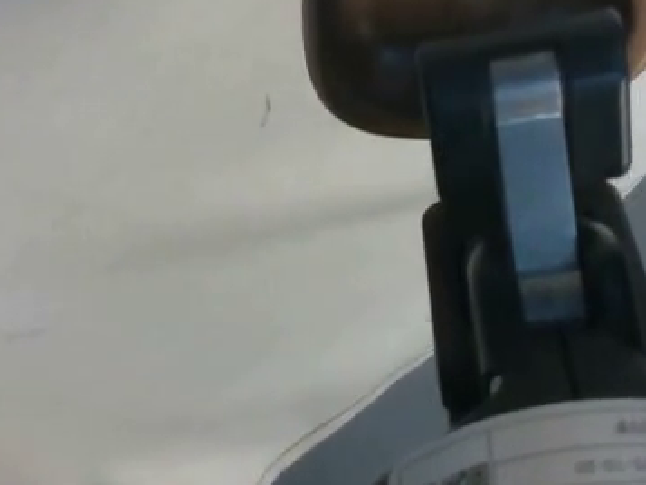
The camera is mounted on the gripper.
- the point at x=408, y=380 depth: 65.3 centimetres.
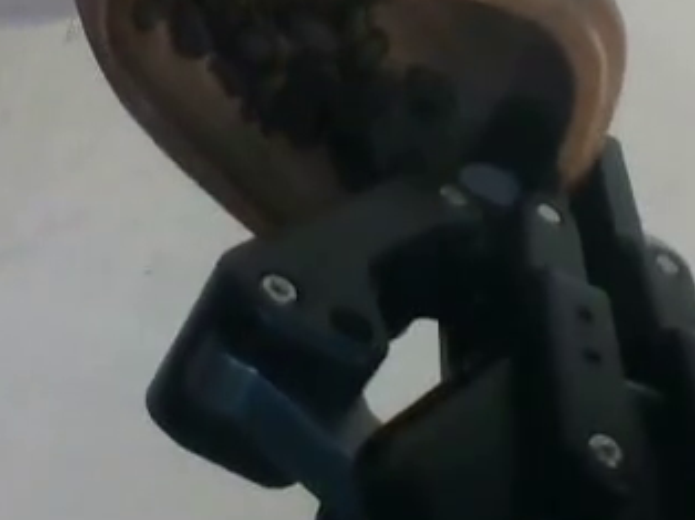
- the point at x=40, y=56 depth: 39.0 centimetres.
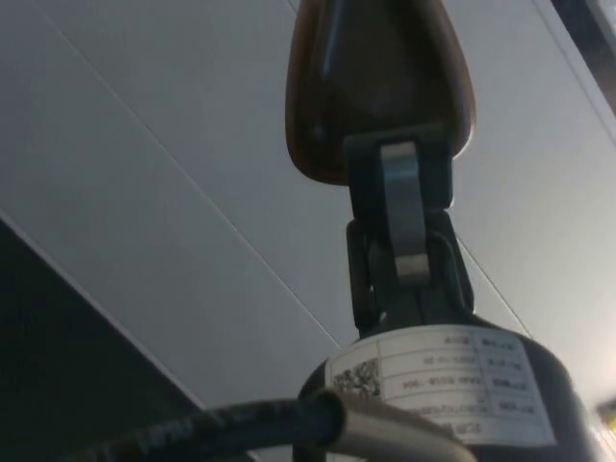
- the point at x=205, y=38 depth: 85.1 centimetres.
